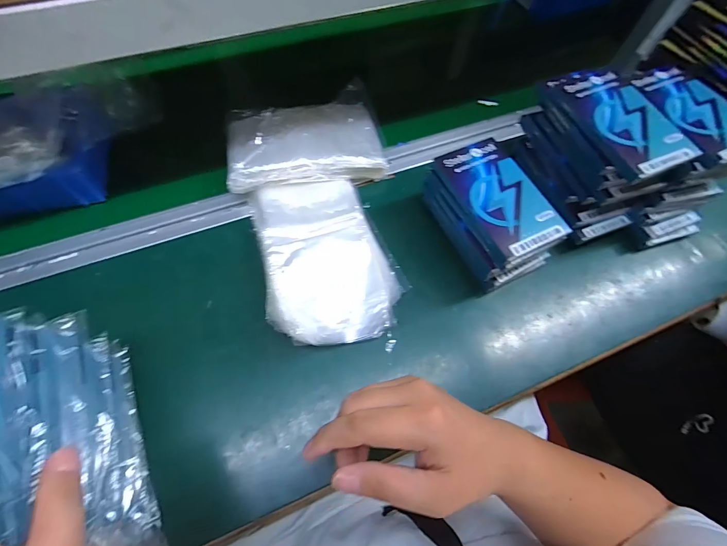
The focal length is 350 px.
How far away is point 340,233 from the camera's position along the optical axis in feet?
1.255

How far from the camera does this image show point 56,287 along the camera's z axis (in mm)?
386

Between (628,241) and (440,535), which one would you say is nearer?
(440,535)

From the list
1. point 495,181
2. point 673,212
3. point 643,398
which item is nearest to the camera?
point 495,181

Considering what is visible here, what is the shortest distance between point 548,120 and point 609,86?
2.45 inches

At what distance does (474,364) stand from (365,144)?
11.30 inches

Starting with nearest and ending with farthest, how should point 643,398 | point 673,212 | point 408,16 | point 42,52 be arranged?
point 42,52 < point 673,212 < point 643,398 < point 408,16

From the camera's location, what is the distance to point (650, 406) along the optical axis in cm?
52.2

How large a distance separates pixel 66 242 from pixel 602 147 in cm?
57.8

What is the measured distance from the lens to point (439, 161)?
1.205ft

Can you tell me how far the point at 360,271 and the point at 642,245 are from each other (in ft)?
1.118

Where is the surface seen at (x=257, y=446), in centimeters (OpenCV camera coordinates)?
(-9.5, 15.5, 30.9)

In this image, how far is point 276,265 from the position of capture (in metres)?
0.351

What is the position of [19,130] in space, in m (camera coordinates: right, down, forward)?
(-0.323, -0.134, 0.326)

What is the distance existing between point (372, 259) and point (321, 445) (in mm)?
208

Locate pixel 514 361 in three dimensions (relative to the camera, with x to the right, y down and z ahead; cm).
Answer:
(15.2, 8.9, 34.8)

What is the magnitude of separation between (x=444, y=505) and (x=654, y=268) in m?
0.393

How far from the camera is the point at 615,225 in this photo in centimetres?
40.2

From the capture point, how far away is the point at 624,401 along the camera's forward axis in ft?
1.862

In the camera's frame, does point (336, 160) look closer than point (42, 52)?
No

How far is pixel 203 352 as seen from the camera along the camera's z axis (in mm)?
345

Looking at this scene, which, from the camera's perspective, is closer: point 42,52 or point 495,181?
point 42,52

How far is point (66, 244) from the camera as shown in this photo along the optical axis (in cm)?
38.9
